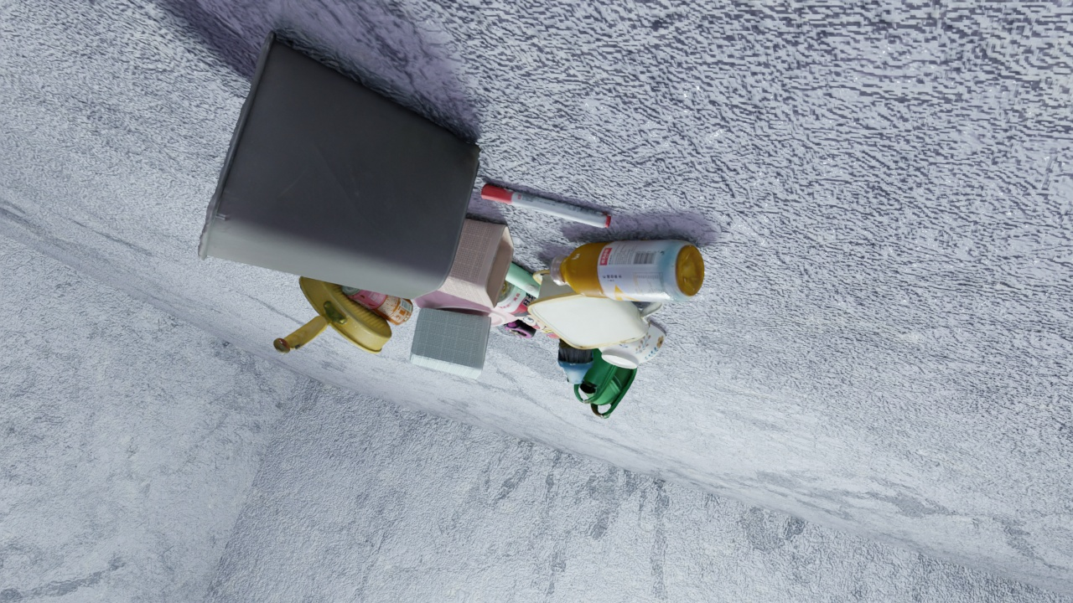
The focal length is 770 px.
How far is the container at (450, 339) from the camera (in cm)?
119.6
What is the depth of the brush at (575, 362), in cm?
118.7
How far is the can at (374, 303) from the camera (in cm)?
141.8
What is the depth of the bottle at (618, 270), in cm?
86.8
